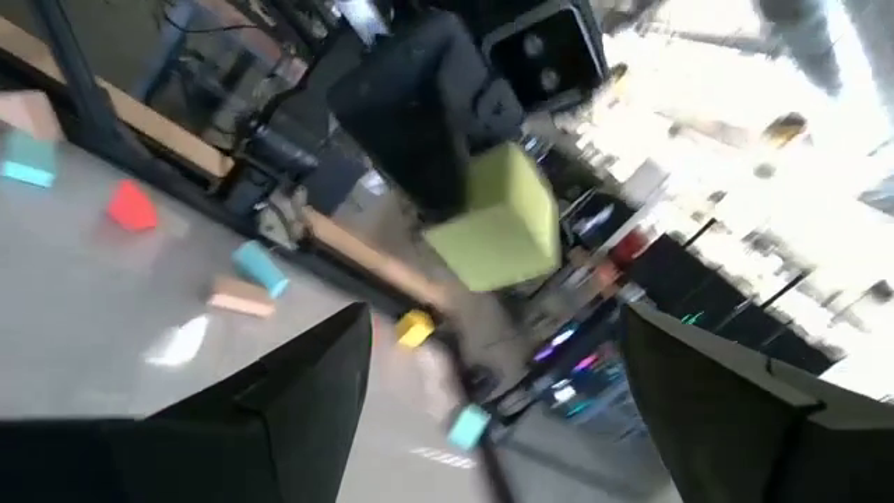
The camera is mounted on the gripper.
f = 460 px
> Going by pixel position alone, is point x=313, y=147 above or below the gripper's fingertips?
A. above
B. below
A. above
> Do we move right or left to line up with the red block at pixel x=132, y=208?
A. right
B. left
B. left
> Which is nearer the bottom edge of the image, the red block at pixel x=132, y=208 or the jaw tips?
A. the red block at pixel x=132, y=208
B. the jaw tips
B. the jaw tips
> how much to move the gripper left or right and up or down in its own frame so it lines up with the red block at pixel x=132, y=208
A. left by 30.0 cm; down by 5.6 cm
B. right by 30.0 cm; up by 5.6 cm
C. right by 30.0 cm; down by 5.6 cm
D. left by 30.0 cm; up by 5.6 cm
A. left by 30.0 cm; down by 5.6 cm
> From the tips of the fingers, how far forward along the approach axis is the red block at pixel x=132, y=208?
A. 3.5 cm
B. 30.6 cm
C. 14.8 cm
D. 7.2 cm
B. 30.6 cm
